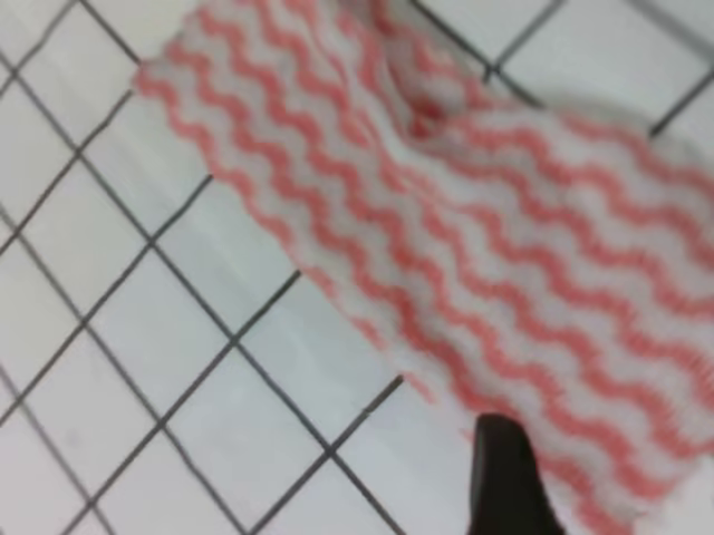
1. What's the depth of the spot at (437, 312) in this frame? (Unit: inches) Answer in a sentence.
Measured from the camera, the spot at (437, 312) is 8.0 inches away.
2. Now find how far the spot at (240, 181) is from the spot at (620, 184). (Unit: inches) Answer in a sentence.
From the spot at (620, 184) to the spot at (240, 181) it is 4.7 inches.
3. Work out how far the spot at (222, 226) is from the camera's viewpoint. (Unit: inches) Answer in a sentence.
Relative to the camera, the spot at (222, 226) sits at a depth of 9.1 inches.
4. camera to the spot at (349, 405) distance pls
(Unit: inches) Answer in a sentence.
The distance between the lens and the spot at (349, 405) is 8.2 inches.
5. Which is further into the scene, the spot at (620, 184) or the spot at (309, 223)? Answer in a sentence.
In terms of distance to the camera, between the spot at (620, 184) and the spot at (309, 223) the larger belongs to the spot at (309, 223).
6. How far does the spot at (240, 181) lie from the point of view of this shot? (Unit: inches) Answer in a sentence.
The depth of the spot at (240, 181) is 9.1 inches.
7. Give the depth of the spot at (413, 263) relative to the camera. (Unit: inches) Answer in a sentence.
The distance between the lens and the spot at (413, 263) is 8.1 inches.
